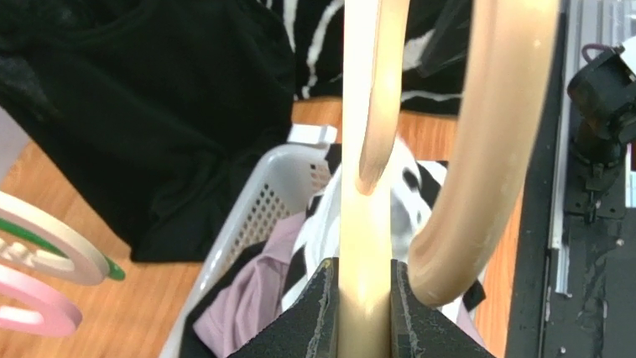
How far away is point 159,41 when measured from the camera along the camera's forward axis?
0.550 meters

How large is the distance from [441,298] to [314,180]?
1.770 feet

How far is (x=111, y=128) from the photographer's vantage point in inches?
22.79

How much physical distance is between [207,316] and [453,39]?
1.106ft

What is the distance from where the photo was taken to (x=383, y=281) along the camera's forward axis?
0.406ft

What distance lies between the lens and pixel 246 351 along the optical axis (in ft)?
0.282

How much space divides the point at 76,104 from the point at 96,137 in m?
0.041

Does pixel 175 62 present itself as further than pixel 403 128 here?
No

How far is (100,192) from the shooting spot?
2.025 ft

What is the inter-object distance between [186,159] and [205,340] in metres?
0.224

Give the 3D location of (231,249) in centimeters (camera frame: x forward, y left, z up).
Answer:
(57.6, 8.8, -7.4)

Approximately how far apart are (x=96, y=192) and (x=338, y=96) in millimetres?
346

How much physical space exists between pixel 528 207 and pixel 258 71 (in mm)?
361

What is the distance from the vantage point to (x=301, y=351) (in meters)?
0.085

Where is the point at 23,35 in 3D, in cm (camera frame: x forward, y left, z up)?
(49.6, 25.0, 12.2)

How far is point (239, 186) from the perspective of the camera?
26.10 inches

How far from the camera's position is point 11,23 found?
0.486 m

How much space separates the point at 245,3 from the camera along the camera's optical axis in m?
0.567

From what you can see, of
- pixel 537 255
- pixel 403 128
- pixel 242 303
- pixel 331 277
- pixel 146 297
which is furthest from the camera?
pixel 403 128

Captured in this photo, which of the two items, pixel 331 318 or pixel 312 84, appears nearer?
pixel 331 318

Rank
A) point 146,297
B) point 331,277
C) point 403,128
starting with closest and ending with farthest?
point 331,277 < point 146,297 < point 403,128

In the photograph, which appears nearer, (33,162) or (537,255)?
(537,255)

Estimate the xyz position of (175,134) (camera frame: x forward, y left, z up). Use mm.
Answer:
(625, 156, 48)
